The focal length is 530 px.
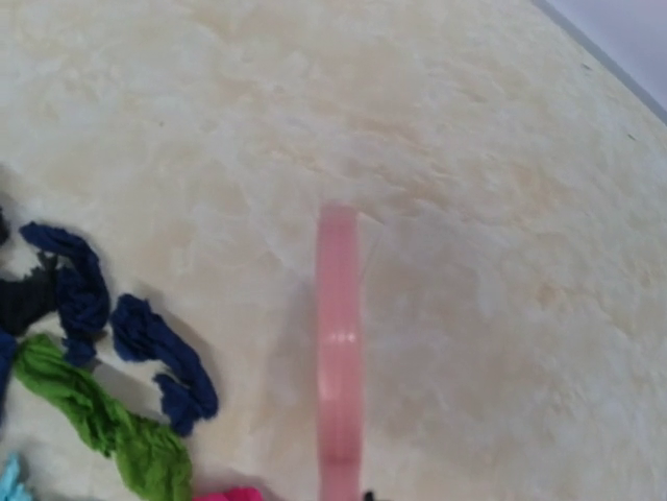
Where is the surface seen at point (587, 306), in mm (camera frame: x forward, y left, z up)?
(354, -184, -39)

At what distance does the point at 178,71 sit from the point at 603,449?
36.8 centimetres

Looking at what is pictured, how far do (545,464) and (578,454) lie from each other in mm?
31

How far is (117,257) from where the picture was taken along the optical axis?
249 millimetres

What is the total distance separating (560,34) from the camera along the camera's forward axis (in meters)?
0.418

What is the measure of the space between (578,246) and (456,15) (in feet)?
0.638

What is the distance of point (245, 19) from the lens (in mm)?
308

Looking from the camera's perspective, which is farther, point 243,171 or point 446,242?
point 446,242

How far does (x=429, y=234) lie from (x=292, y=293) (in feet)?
0.313

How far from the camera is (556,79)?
0.400m

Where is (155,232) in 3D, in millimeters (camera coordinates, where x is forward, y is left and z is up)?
(259, 86, 9)

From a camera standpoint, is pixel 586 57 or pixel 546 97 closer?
pixel 546 97

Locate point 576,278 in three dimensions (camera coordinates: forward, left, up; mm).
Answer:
(356, -176, -19)

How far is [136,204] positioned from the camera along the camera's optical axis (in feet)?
0.848

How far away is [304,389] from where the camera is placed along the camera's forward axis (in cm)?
26.8

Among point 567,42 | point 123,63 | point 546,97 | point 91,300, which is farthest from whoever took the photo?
point 567,42

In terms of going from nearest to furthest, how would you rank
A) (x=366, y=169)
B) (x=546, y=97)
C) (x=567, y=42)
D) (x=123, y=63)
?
(x=123, y=63) → (x=366, y=169) → (x=546, y=97) → (x=567, y=42)

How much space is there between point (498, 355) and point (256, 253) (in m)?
0.161

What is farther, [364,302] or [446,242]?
[446,242]

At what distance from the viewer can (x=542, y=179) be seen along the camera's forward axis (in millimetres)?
365

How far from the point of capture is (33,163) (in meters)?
0.244

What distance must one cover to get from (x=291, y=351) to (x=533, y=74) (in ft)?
0.943

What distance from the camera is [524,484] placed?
0.992ft
